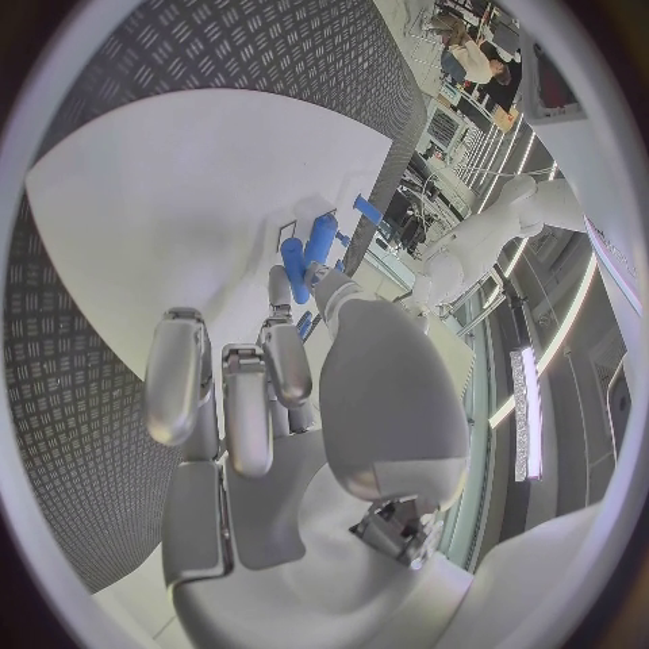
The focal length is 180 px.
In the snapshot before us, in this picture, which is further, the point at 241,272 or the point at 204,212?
the point at 241,272

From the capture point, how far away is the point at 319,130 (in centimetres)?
10.4

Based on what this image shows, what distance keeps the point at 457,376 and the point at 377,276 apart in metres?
0.781

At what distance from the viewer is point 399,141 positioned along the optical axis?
27.5cm

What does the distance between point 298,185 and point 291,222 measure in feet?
0.081

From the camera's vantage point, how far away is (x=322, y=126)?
10.4 centimetres

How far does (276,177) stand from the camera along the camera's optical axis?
0.101m

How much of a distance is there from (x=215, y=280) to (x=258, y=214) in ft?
0.144

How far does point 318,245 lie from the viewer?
15.2cm

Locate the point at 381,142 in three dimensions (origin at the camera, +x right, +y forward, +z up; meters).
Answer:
(0.093, 0.207, 0.212)

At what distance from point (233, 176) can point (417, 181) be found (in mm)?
843

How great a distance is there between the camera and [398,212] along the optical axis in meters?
1.452

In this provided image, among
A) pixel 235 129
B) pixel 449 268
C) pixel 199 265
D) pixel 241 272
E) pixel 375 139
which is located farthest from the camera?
pixel 449 268

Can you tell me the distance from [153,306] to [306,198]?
0.128 metres

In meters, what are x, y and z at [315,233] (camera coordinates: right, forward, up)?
(-0.002, 0.145, 0.060)

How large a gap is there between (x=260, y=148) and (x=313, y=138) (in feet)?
0.160

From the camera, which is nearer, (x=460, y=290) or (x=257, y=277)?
(x=257, y=277)

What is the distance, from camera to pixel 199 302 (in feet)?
0.327

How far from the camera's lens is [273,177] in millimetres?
99

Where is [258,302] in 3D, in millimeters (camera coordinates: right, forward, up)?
(-56, 167, 16)

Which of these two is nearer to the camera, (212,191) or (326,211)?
(212,191)

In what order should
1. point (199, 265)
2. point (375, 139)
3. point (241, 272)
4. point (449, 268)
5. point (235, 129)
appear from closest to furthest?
point (235, 129), point (199, 265), point (241, 272), point (375, 139), point (449, 268)

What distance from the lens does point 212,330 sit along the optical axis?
0.414 feet
